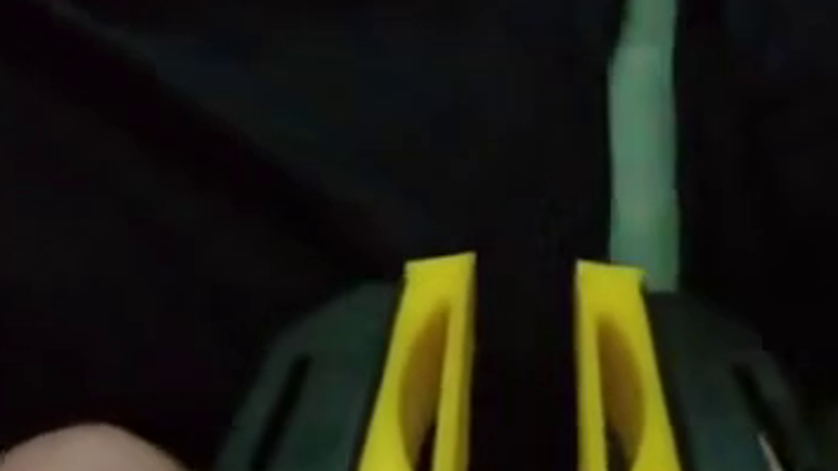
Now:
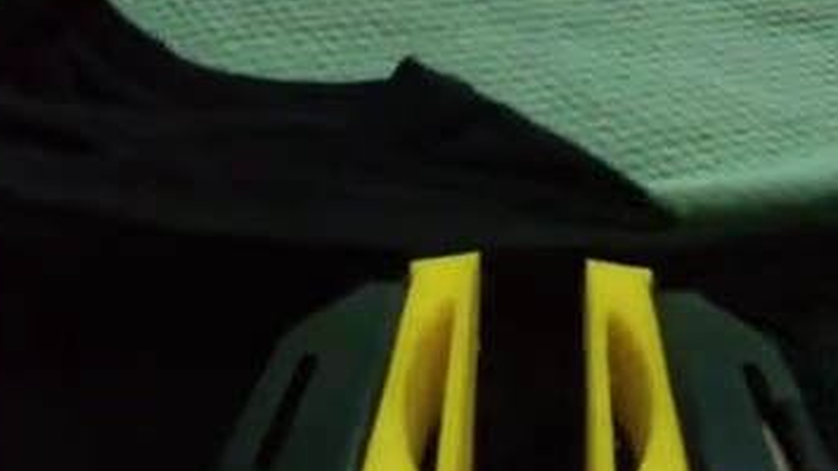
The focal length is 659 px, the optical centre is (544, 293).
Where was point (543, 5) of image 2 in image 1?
out of view
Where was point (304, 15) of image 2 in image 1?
out of view
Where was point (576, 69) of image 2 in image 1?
out of view
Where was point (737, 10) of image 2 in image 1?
out of view
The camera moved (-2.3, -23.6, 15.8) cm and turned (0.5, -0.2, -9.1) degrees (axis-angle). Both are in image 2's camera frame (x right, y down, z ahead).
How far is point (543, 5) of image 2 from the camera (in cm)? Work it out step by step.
In image 1: out of view, so can't triangulate
Depth by eye ≈ 26.8 cm
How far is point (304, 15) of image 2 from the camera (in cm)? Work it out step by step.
In image 1: out of view, so can't triangulate
Depth by eye ≈ 25.1 cm
